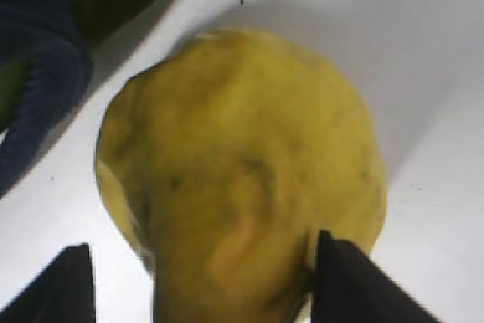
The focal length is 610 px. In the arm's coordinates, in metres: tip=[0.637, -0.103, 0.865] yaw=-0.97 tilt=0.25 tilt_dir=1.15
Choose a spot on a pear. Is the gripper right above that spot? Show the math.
Pear: at (238, 220)
Where the gripper would land: (204, 286)
Gap right in the image: about 0.007 m
Gap up in the image: about 0.015 m
Image right, in the arm's axes = (cos(yaw), sin(yaw)) = (cos(-0.97), sin(-0.97)) = (0.565, -0.825)
Image up, in the arm's axes = (-sin(yaw), cos(yaw)) = (0.825, 0.565)
Move = gap right * image right + gap up * image up = 0.007 * (0.565, -0.825) + 0.015 * (0.825, 0.565) = (0.016, 0.003) m
Target = tip + move = (0.637, -0.103) + (0.016, 0.003) = (0.653, -0.100) m
Distance to move = sqrt(0.016^2 + 0.003^2) = 0.016 m
Lined up (within 0.02 m)? 0.016 < 0.02, so yes
